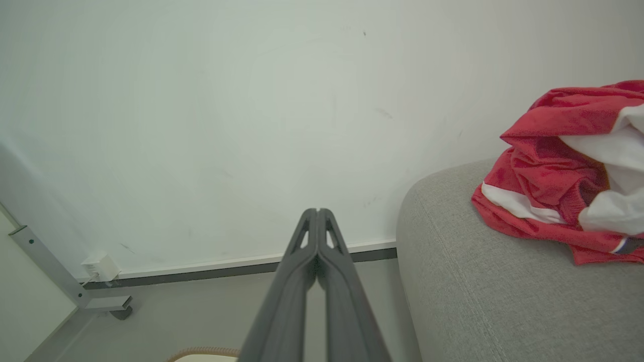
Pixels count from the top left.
Find the distance between the point at (483, 279) and the camera.
=> 249mm.
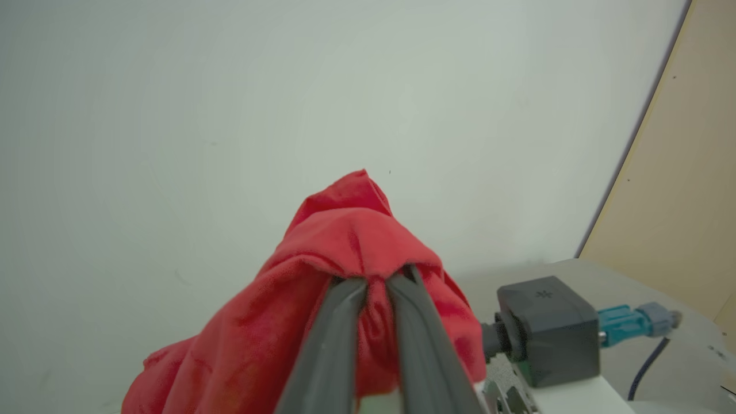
Find the distance between the point at (465, 179) and the camera.
=> 794mm.
